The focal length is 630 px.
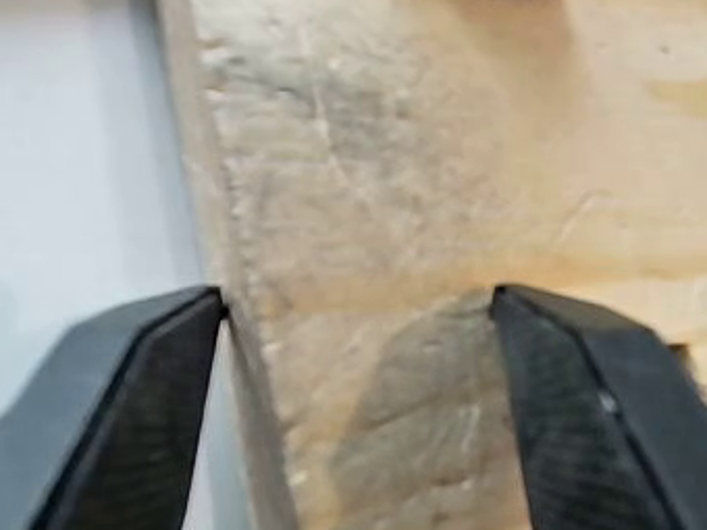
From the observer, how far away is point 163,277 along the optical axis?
12.0 centimetres

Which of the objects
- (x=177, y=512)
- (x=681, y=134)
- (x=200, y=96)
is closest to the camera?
(x=177, y=512)

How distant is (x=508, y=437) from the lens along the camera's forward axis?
0.096 m

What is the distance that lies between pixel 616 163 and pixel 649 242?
1.7cm

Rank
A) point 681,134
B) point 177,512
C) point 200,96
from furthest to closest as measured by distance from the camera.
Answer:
point 681,134, point 200,96, point 177,512

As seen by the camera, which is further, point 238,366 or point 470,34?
point 470,34

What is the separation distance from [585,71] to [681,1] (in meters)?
0.044

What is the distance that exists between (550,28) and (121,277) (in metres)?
0.100

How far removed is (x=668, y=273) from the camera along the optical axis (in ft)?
0.390

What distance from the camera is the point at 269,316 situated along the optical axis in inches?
3.53

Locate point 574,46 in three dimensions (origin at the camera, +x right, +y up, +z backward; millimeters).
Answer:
(46, 46, -135)

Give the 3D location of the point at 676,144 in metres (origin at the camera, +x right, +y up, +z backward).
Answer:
(0.067, 0.025, -0.134)

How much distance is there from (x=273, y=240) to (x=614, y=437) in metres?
0.053

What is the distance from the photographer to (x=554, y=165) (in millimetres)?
119

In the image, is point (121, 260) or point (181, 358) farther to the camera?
point (121, 260)

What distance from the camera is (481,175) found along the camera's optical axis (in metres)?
0.111

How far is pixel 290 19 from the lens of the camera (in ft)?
0.363

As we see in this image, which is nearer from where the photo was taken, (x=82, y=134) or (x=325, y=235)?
(x=325, y=235)

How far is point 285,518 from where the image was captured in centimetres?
8.6

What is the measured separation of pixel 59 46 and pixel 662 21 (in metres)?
0.134

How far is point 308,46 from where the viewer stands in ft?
0.358

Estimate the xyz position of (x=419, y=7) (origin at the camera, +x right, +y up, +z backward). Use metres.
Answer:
(0.012, 0.049, -0.122)
